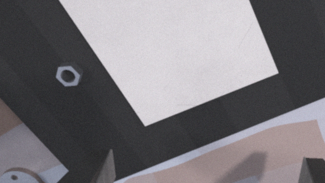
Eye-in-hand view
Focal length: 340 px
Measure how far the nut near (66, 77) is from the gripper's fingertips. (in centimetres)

Around 7.6 centimetres to the nut near (66, 77).

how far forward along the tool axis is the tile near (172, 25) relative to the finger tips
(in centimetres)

Close to 2.6 centimetres.

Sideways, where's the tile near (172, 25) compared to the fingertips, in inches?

0.6 inches left or so.

